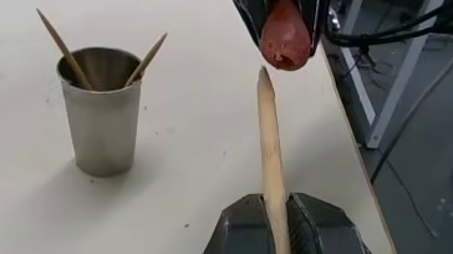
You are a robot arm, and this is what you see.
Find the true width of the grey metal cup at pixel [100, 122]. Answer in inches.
2.0 inches
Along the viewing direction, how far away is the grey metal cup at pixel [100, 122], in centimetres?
35.4 centimetres
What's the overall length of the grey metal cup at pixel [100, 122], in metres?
0.098 metres
